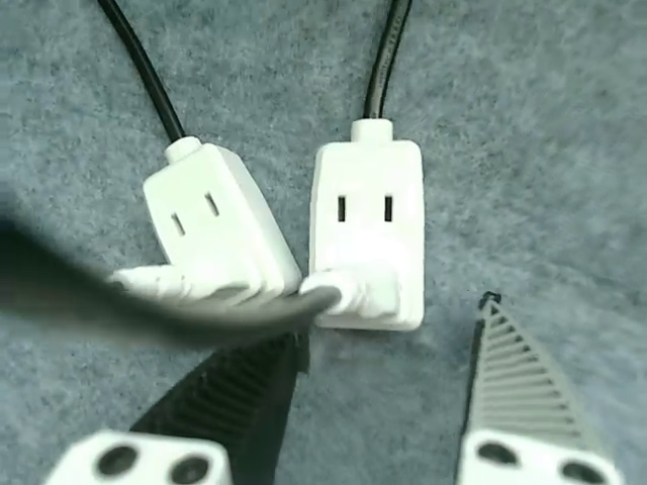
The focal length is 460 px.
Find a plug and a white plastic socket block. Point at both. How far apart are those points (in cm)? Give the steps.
Plug: pixel (218, 232), depth: about 12.1 cm
White plastic socket block: pixel (367, 202), depth: about 11.4 cm
Difference across the image: about 3.9 cm
Depth difference = 12.1 - 11.4 = 0.7 cm
Straight-line distance = sqrt(difference across the image^2 + depth difference^2) = sqrt(3.9^2 + 0.7^2) = 4.0 cm
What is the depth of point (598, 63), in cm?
11.9
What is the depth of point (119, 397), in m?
0.16
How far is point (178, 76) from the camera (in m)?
0.15
